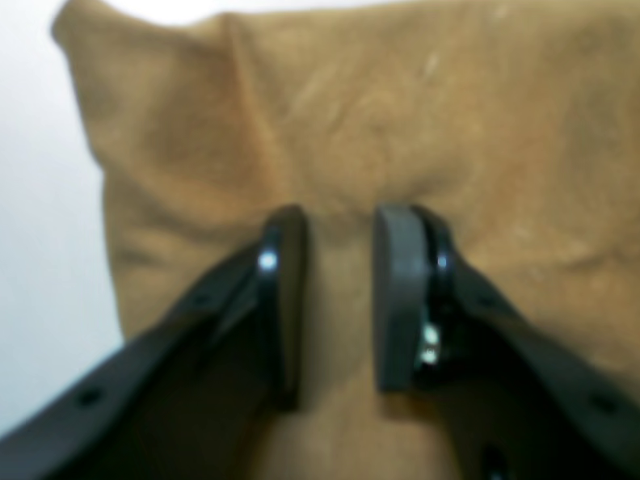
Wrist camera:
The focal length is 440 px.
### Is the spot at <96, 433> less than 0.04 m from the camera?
No.

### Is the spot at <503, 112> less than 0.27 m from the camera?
Yes.

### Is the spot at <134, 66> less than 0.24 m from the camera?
Yes.

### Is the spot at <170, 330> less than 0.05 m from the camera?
No.

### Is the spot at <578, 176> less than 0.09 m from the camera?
No.

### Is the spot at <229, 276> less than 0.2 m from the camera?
Yes.

